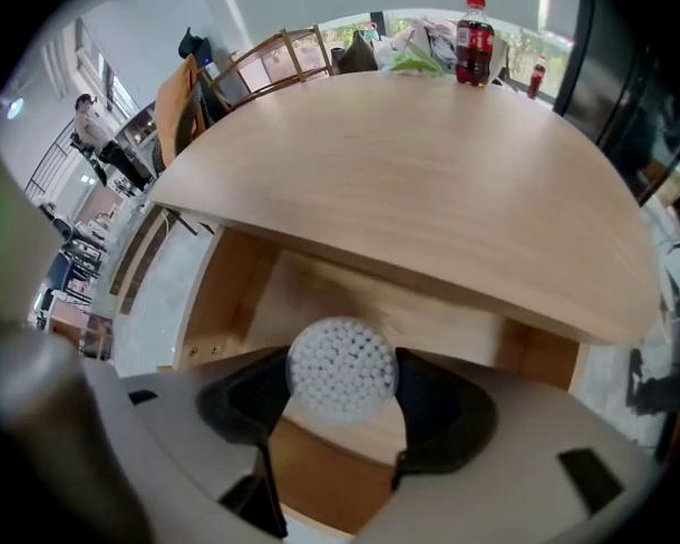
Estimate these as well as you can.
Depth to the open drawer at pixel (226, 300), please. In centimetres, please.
The depth is 17.3 cm.
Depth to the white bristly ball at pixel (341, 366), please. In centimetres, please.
The depth is 8.0 cm.
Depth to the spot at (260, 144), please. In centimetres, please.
The depth is 14.1 cm.
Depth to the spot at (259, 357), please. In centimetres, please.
The depth is 7.4 cm.
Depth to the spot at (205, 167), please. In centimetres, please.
The depth is 16.1 cm.
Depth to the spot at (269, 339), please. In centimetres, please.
The depth is 17.7 cm.
